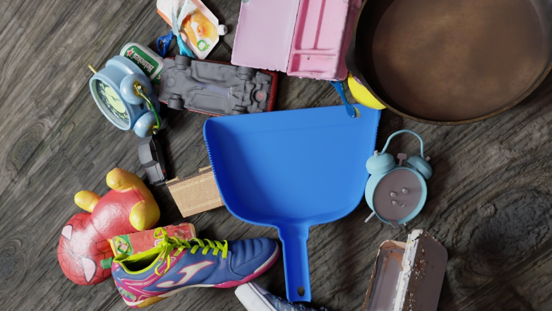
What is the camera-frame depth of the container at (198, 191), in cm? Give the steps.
Opposite edges: (173, 200), (217, 185)
True size parallel to the image plane: about 6.9 cm
Size in the image = sqrt((217 - 173)^2 + (200 - 185)^2) = 46 px
Focal length: about 590 px
Depth = focal length * true size / size in the image = 590 * 6.9 / 46 = 88.5 cm
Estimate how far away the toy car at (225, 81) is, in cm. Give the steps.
Opposite edges: (160, 79), (275, 99)
True size parallel to the image plane: about 17.5 cm
Size in the image = sqrt((275 - 160)^2 + (99 - 79)^2) = 117 px
Depth = focal length * true size / size in the image = 590 * 17.5 / 117 = 88.2 cm
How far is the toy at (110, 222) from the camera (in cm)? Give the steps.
Opposite edges: (141, 179), (62, 271)
True size parallel to the image plane: about 20.2 cm
Size in the image = sqrt((141 - 62)^2 + (271 - 179)^2) = 121 px
Depth = focal length * true size / size in the image = 590 * 20.2 / 121 = 98.5 cm
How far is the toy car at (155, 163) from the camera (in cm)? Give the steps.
Opposite edges: (145, 137), (161, 185)
True size parallel to the image plane: about 8.3 cm
Size in the image = sqrt((161 - 145)^2 + (185 - 137)^2) = 51 px
Depth = focal length * true size / size in the image = 590 * 8.3 / 51 = 96.0 cm
